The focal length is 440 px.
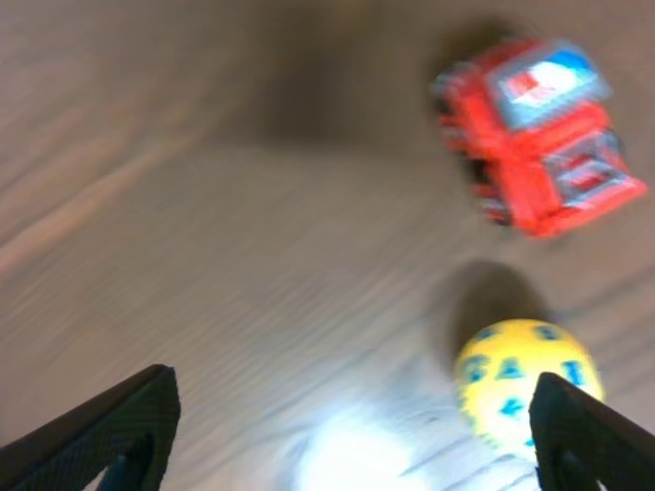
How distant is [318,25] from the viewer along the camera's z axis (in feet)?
0.856

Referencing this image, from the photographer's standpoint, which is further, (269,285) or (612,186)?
(269,285)

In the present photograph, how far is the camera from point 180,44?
0.269m

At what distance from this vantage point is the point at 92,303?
273mm

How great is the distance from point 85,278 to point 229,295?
90mm

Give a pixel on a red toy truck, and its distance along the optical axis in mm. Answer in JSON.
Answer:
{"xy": [543, 137], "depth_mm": 188}

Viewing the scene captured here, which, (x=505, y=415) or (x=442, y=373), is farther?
(x=442, y=373)

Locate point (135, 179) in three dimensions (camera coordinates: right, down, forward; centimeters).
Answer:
(-11.5, -4.0, 27.1)

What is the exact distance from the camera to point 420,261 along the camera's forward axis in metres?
0.253

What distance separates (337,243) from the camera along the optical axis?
258 millimetres

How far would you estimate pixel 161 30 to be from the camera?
27.1cm

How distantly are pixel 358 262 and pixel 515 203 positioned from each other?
9.2cm

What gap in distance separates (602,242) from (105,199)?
0.292 meters

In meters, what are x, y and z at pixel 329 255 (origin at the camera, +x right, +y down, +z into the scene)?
(0.002, 0.006, 0.259)

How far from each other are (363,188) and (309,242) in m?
0.044

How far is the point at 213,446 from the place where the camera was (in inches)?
10.41

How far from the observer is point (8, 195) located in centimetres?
27.9

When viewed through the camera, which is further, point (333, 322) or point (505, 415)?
point (333, 322)
